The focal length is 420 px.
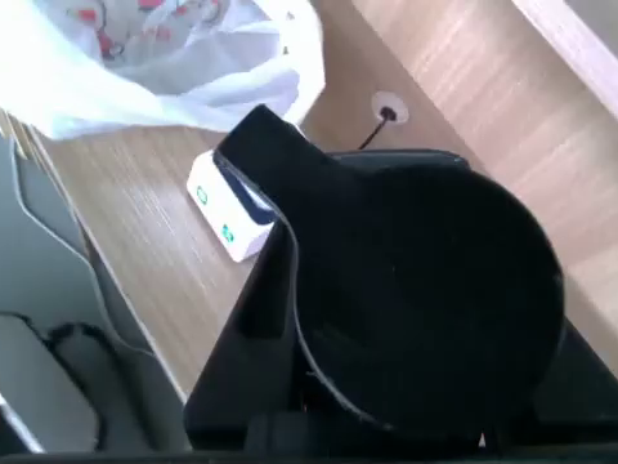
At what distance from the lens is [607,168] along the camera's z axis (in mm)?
455

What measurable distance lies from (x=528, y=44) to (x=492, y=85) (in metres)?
0.07

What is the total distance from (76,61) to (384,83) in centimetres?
39.9

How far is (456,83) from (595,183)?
0.734 ft

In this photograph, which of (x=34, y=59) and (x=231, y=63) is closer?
(x=34, y=59)

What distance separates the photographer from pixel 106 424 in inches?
36.47

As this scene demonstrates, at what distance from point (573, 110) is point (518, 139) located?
79mm

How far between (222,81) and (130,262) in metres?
0.23

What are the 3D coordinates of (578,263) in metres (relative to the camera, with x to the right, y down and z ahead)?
(0.355, 0.041, 0.527)

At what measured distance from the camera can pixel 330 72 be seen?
57.9 cm

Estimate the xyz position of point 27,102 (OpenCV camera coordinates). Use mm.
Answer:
(-249, -115, 391)

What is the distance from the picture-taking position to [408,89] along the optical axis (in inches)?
24.25

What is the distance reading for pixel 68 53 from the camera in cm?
35.2

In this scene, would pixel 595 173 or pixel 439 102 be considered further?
pixel 439 102

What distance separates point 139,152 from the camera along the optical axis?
0.43 metres

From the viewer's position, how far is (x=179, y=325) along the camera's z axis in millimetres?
374

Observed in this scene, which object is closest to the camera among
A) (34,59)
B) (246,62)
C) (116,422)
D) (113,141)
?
(34,59)

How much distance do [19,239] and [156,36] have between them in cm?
78.4

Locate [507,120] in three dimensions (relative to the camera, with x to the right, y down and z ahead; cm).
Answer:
(26.1, -14.6, 53.1)

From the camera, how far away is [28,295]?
0.99 m

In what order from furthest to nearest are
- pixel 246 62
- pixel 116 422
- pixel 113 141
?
pixel 116 422, pixel 246 62, pixel 113 141

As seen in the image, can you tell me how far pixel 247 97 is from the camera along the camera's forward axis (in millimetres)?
490
